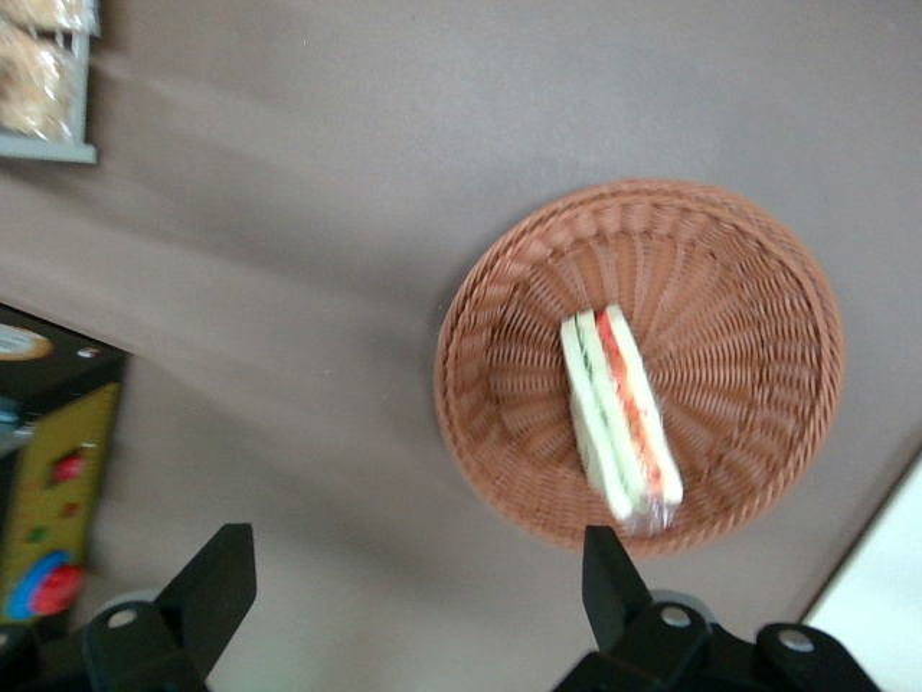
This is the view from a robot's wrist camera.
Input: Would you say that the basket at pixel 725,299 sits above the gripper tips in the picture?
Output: Yes.
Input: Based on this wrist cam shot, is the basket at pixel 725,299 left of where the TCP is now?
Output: No.
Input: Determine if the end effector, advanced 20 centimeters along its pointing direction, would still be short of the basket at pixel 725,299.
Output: Yes.
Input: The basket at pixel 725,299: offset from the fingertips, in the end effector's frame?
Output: Right 21.5 centimeters, up 4.9 centimeters, forward 27.7 centimeters.
